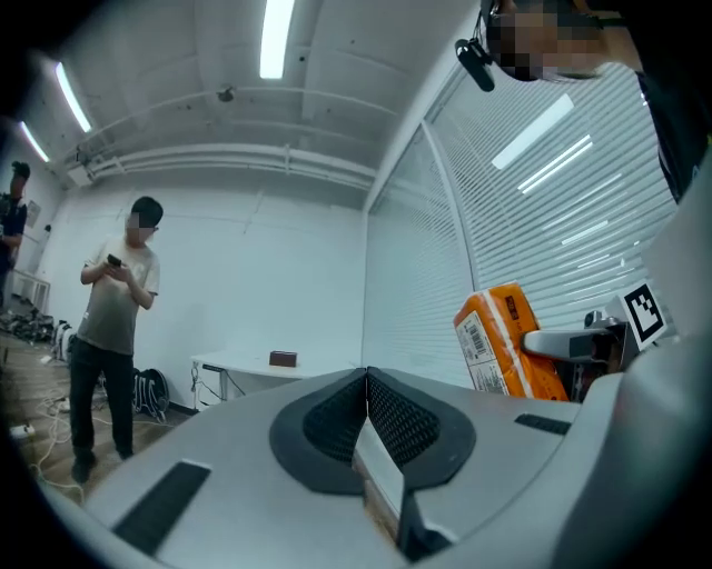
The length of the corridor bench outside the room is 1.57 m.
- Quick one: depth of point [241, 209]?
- 157.3 cm
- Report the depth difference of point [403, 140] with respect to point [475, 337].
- 86.1 cm
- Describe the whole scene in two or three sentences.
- A fisheye camera looks past a grey gripper with dark textured pads into a bright room with white walls, ceiling light strips and a glass partition with blinds. A person in a light T-shirt stands on the left looking at something in their hands, with another person at the far left edge and a third leaning in at the top right. An orange package with a white label is on the right near a black-and-white square marker, and a white table with a dark box on it stands by the back wall.
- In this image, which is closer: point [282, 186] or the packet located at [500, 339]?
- The packet located at [500, 339]
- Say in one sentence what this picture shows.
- A wide-angle view from a gripper shows a white-walled room with people standing around and an orange package held at the right.
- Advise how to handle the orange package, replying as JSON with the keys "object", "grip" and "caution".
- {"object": "orange package", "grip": "hold it across its two opposite sides with gentle, even pressure", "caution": "avoid squeezing hard, as the wrapping may crease or tear"}
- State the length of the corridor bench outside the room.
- The corridor bench is 1.57 m long.
